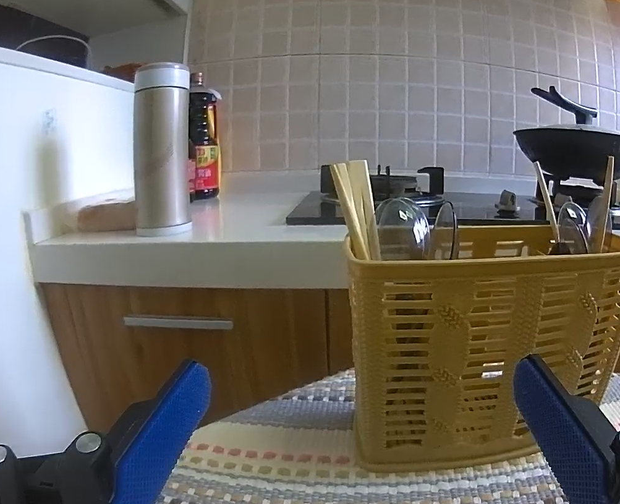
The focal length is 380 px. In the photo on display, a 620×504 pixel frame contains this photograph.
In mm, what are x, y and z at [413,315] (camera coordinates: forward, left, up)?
(185, -52, -32)

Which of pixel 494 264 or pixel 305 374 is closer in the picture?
pixel 494 264

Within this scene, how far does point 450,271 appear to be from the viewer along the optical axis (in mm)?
174

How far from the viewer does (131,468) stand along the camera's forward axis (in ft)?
0.226

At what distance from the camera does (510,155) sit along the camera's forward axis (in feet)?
2.954

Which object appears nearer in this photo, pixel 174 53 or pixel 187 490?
pixel 187 490

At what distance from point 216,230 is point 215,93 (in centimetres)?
56.5

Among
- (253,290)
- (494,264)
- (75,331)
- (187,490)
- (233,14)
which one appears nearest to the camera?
(494,264)

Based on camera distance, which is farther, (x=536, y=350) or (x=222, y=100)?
(x=222, y=100)

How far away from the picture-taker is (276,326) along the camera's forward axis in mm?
417

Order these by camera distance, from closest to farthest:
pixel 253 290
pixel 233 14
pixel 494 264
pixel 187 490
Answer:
1. pixel 494 264
2. pixel 187 490
3. pixel 253 290
4. pixel 233 14

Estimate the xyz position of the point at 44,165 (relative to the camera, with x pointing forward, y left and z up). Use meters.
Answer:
(0.439, 0.387, 0.122)

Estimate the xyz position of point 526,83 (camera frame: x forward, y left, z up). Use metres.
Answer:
(0.846, -0.580, 0.473)

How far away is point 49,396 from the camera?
1.399 feet

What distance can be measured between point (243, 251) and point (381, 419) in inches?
9.09

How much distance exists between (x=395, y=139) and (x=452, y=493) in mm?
863

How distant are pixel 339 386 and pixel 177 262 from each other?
213 mm

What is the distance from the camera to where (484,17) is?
2.669 feet

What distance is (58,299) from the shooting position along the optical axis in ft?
1.427

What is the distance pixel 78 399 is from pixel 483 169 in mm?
1034

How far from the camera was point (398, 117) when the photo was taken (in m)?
0.907

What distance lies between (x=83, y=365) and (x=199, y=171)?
1.585ft

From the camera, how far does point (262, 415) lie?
287mm
